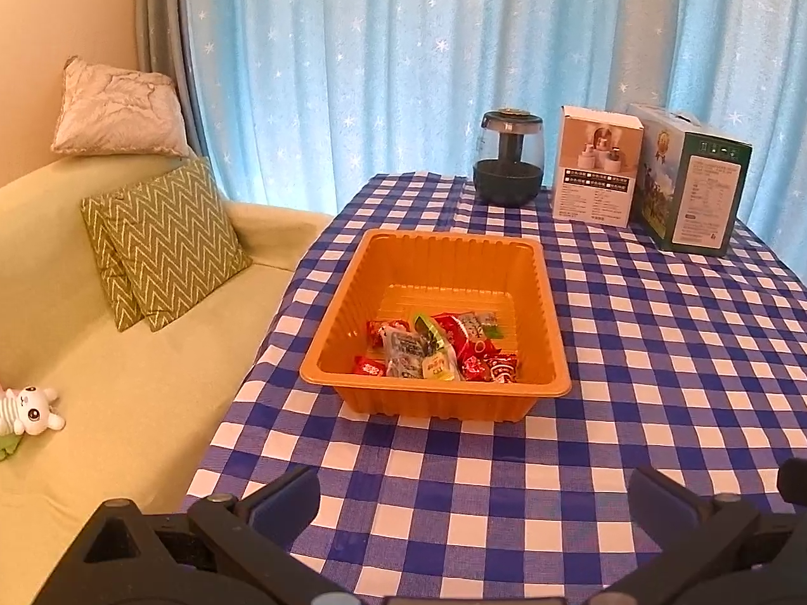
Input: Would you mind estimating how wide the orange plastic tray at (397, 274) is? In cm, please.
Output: 21.6cm
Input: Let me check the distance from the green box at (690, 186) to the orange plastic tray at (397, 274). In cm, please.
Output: 46.5cm
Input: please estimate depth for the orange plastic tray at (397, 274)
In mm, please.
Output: 577mm
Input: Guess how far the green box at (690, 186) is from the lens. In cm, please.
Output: 64.8cm
